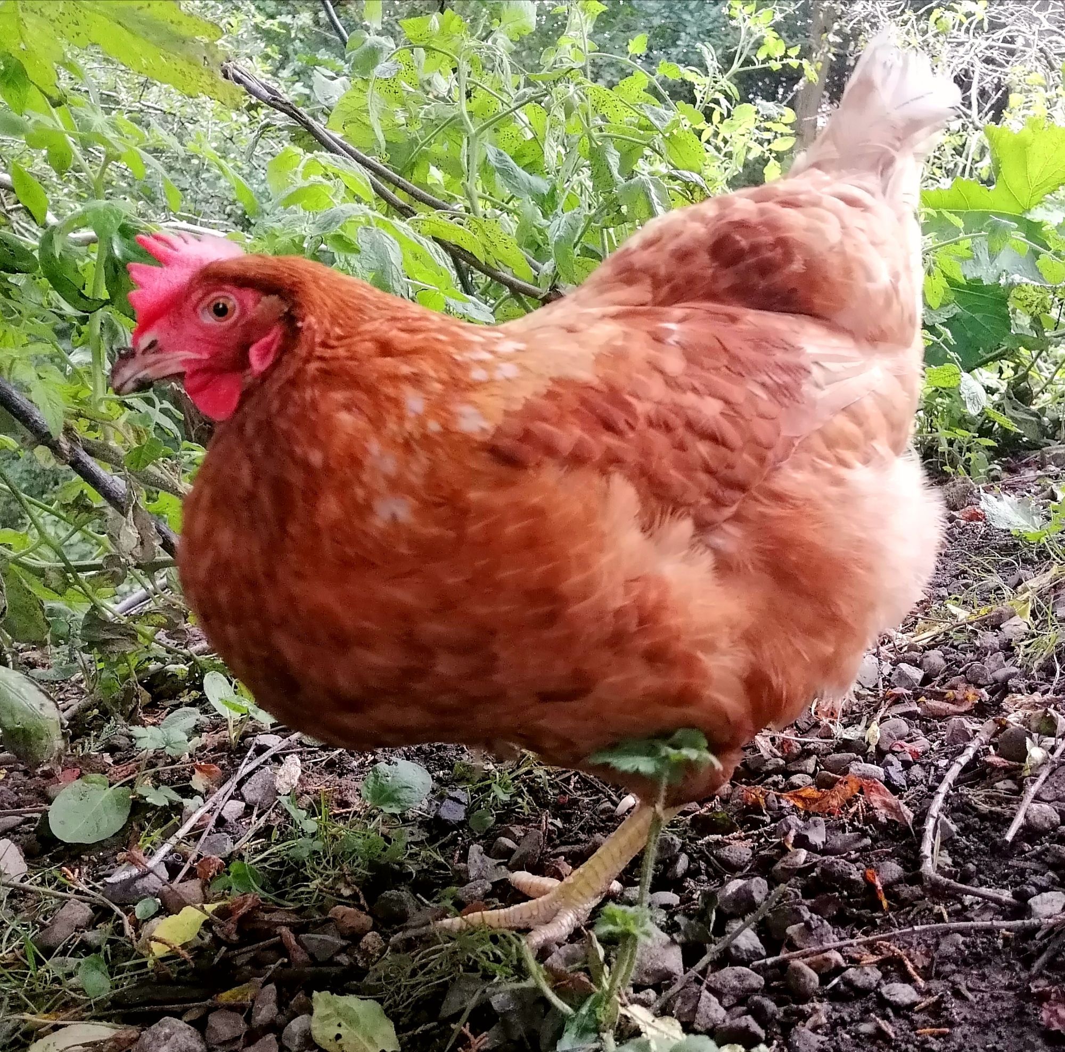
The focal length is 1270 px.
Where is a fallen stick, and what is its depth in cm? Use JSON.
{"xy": [910, 933], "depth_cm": 50.7}
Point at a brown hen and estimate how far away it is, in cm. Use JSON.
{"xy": [574, 471], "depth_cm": 47.6}
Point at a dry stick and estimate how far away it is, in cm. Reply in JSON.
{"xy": [375, 183], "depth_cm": 70.1}
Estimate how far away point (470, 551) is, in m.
0.451
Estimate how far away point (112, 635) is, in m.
0.595
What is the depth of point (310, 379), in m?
0.459
